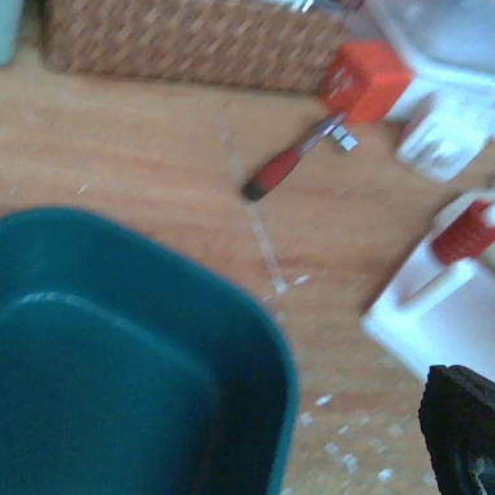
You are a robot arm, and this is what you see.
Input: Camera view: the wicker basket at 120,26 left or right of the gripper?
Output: left
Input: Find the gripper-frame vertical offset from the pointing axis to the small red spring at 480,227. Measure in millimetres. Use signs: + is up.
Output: -87
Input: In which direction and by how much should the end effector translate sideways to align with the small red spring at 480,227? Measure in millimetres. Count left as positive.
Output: -209
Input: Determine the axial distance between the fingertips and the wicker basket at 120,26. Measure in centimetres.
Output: 34.7
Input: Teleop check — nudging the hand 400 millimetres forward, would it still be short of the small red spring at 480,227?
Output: No.
